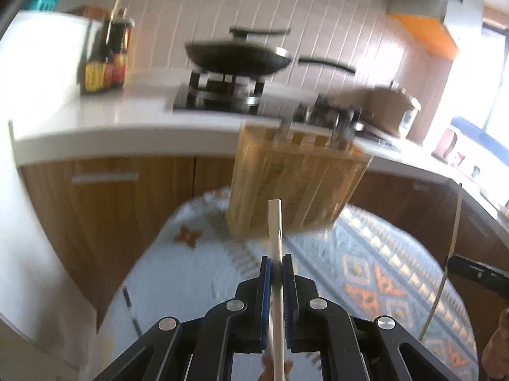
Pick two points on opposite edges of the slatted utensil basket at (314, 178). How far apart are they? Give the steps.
Actual span ≈ 15.3 cm
Opposite edges: (291, 232), (307, 132)
Apparent span = √((307 - 291)² + (232 - 132)²) = 101 px
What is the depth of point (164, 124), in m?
0.29
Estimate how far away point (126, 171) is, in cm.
30.7
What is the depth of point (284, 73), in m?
0.82
